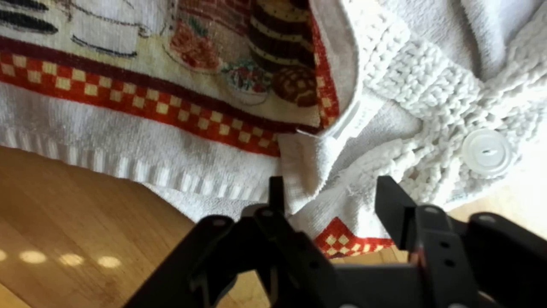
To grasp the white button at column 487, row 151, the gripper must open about 3.8 cm.
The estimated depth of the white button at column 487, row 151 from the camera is 22.5 cm.
